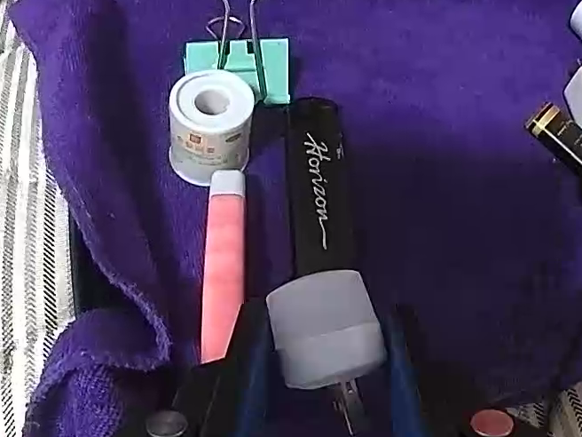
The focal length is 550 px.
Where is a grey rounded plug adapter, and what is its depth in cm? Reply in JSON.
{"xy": [326, 329], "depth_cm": 10.9}
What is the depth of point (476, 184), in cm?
21.7
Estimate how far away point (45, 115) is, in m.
0.164
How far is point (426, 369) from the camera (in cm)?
9.3
